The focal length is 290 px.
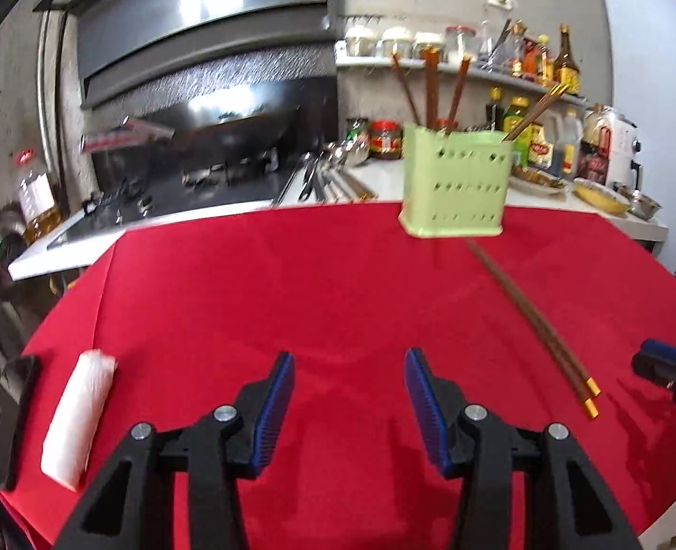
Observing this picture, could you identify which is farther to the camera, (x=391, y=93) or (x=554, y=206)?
(x=391, y=93)

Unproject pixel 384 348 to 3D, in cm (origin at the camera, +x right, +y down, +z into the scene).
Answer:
(3.4, 5.4, 20.9)

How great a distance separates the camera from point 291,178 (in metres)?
0.625

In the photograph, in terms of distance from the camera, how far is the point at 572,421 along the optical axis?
13.2 cm

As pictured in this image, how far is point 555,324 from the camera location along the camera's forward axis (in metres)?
0.211

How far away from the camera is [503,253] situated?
1.036 feet

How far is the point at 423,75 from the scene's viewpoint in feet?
2.241

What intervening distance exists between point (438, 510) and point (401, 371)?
100 mm

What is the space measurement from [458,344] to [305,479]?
147 mm

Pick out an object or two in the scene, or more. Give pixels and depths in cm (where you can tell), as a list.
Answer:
- light green perforated utensil holder [455, 184]: 32.1 cm
- red table [255, 300]: 26.5 cm
- white roll [79, 418]
- dark phone [8, 418]
- fridge [665, 125]

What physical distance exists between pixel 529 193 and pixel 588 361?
0.496 meters

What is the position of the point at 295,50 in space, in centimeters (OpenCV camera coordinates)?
(-12.9, -64.2, 64.6)

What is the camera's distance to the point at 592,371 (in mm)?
161

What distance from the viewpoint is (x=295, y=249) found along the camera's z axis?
0.342 metres

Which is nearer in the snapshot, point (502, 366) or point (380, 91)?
point (502, 366)

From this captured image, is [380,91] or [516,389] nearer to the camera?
[516,389]

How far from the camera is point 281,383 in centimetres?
9.7

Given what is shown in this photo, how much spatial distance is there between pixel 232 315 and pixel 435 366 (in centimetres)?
17.6
